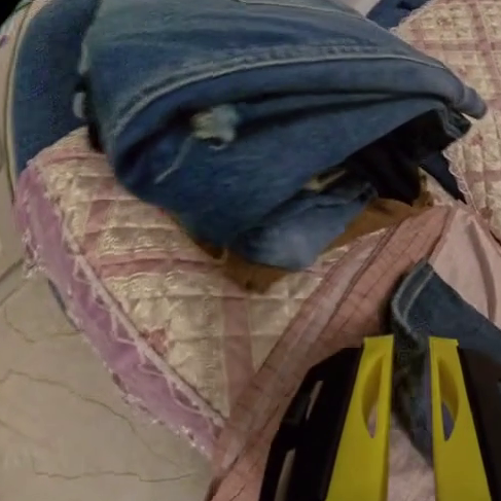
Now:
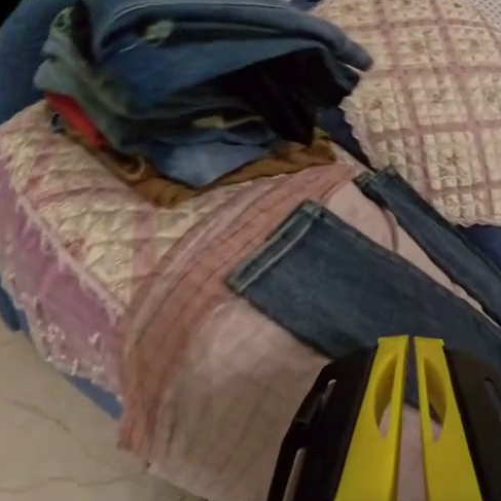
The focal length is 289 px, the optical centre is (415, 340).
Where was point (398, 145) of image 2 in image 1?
[497, 188]
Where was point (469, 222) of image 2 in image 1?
out of view
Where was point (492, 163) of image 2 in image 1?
out of view
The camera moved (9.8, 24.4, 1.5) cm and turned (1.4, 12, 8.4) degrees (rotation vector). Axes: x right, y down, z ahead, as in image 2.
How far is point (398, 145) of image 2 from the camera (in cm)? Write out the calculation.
Match in image 1: (497, 188)
Lens distortion: too large to triangulate
Estimated depth ≈ 115.5 cm
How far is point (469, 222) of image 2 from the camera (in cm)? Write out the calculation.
Match in image 1: out of view, so can't triangulate
Estimated depth ≈ 137.7 cm
